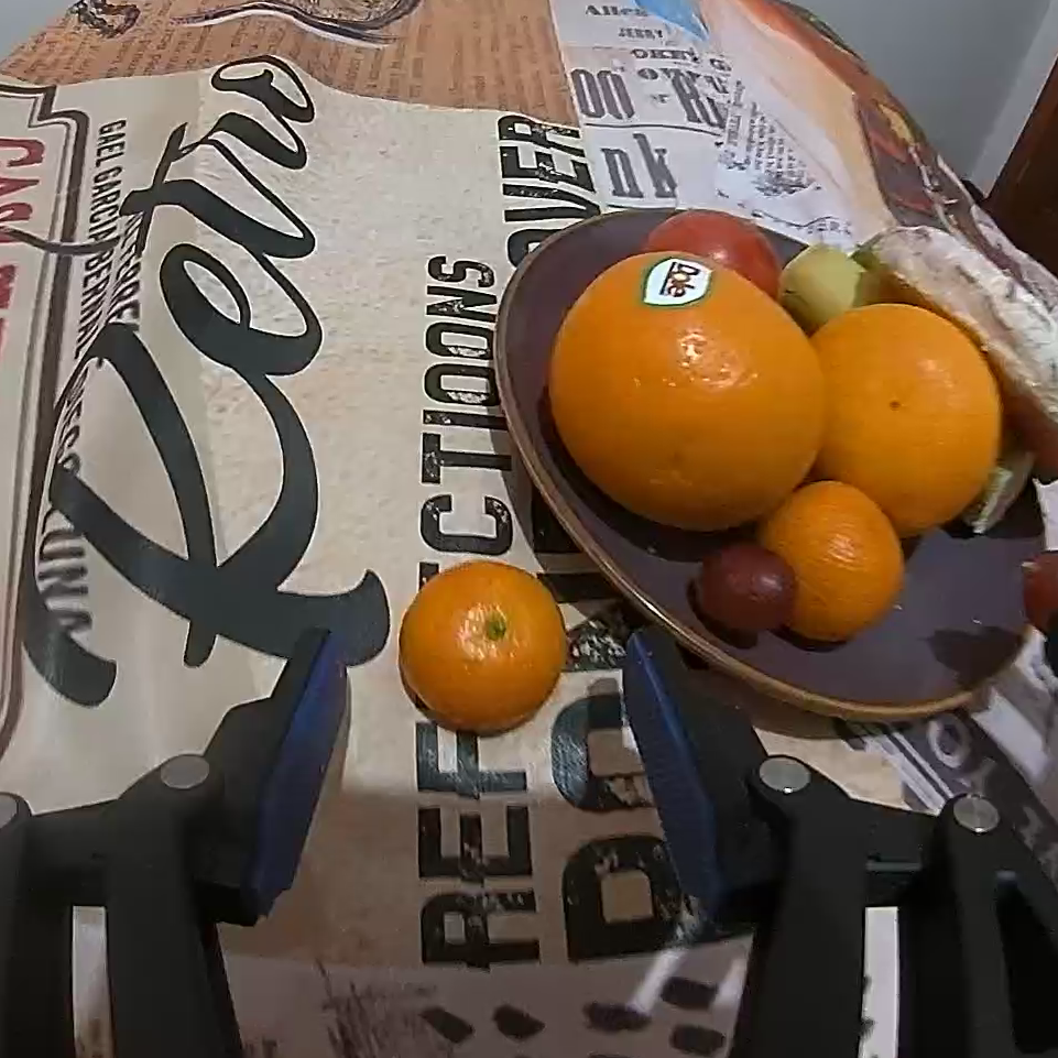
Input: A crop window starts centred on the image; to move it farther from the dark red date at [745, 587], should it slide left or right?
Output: left
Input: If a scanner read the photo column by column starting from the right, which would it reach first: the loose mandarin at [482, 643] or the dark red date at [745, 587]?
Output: the dark red date
